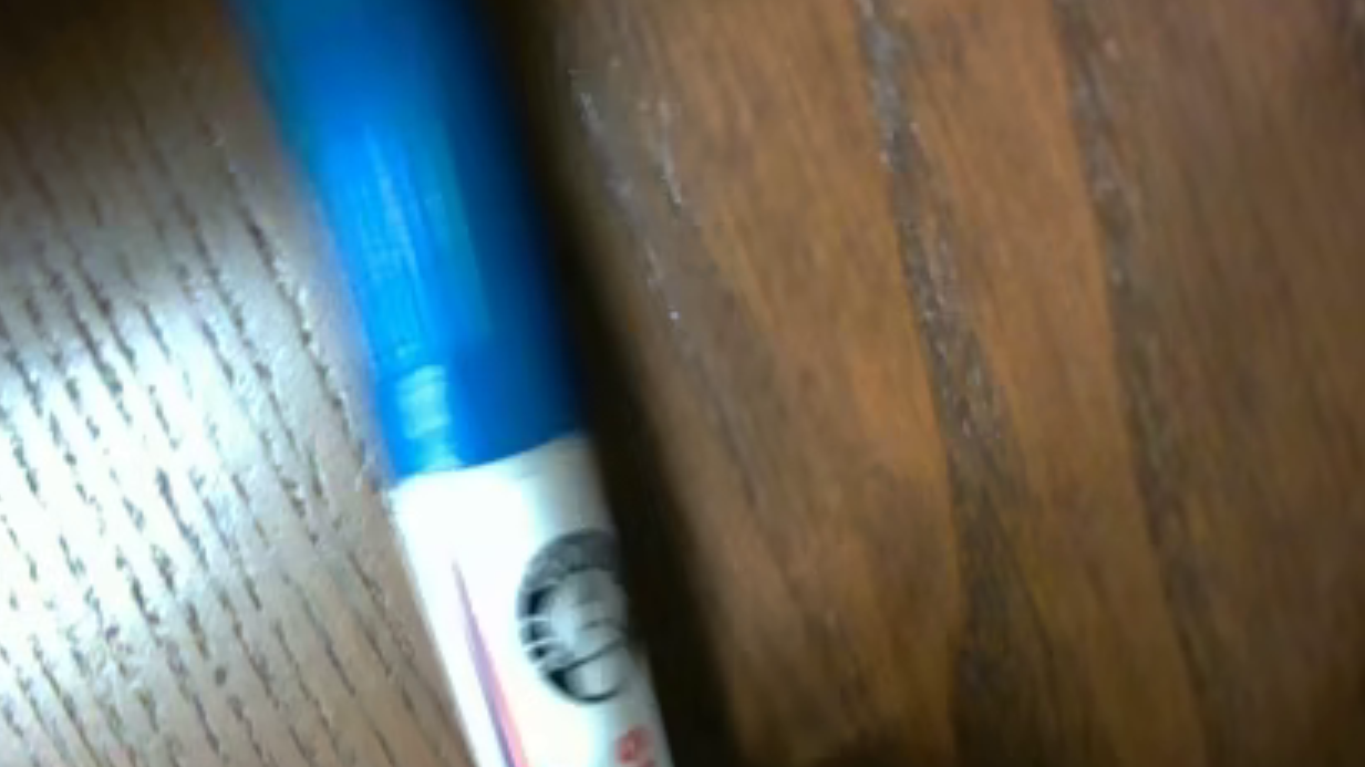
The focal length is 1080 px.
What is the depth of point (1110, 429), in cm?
8.8
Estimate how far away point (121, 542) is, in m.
0.098
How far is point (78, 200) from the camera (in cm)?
9.2
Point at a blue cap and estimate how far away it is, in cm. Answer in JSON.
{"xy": [380, 74], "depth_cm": 7.8}
